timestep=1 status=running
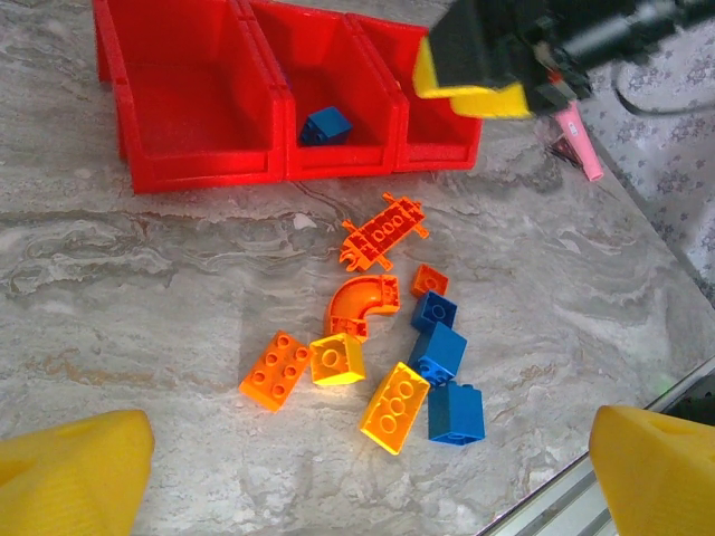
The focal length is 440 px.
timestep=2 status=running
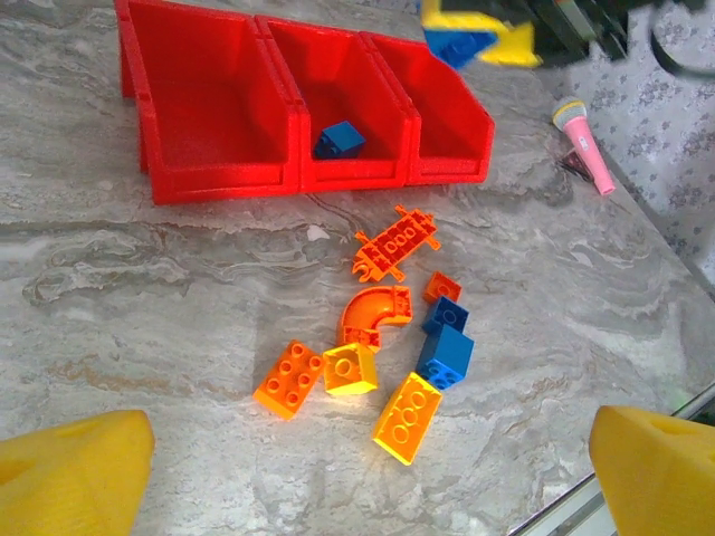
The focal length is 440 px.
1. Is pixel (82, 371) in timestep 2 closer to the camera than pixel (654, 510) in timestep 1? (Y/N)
N
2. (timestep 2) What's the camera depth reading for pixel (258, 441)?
29.9 cm
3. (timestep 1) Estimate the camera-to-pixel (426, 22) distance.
71.7 cm
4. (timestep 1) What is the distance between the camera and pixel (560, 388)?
43.6 cm
